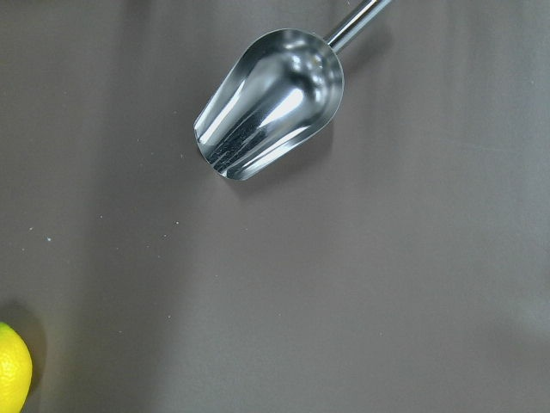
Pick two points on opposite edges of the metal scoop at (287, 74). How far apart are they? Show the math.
Real size ≈ 9.3 cm
Edges: (250, 46), (336, 111)
Size in the image = √((336 − 250)² + (111 − 46)²) = 108 px
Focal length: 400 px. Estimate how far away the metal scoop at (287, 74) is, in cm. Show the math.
Distance = focal length × real size ÷ size in the image = 400 × 9.3 ÷ 108 = 34.4 cm
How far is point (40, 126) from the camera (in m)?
0.371
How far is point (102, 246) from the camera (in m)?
0.367
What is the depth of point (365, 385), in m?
0.371
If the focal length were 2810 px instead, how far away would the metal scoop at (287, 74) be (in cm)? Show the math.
Distance = focal length × real size ÷ size in the image = 2810 × 9.3 ÷ 108 = 242.0 cm
